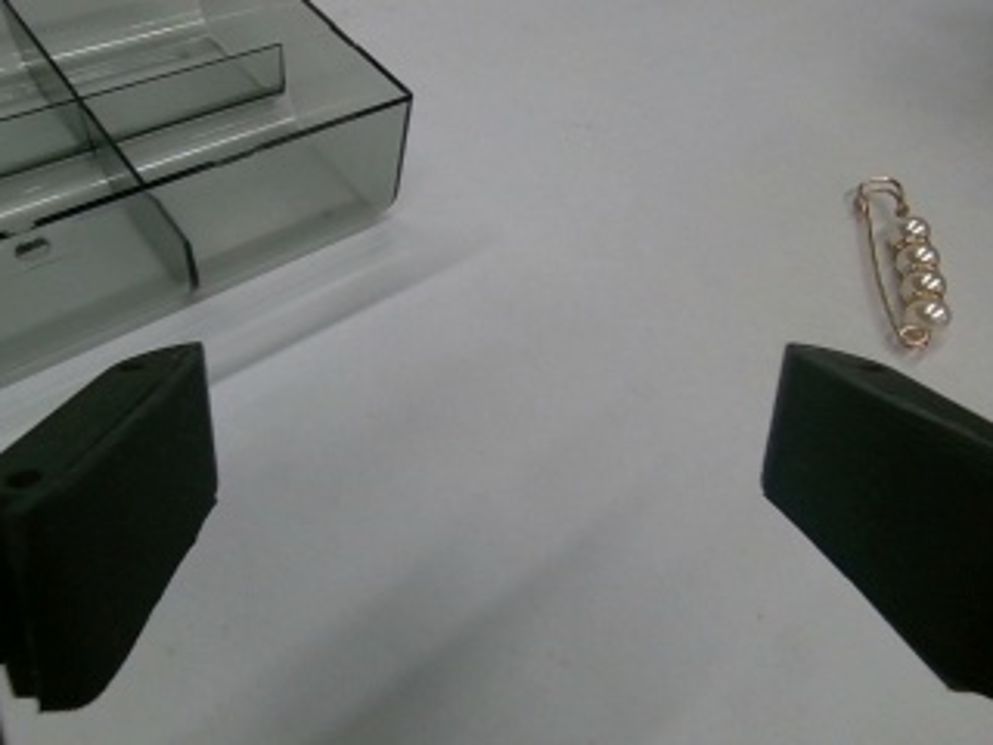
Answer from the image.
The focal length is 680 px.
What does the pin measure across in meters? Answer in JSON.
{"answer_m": 0.022}

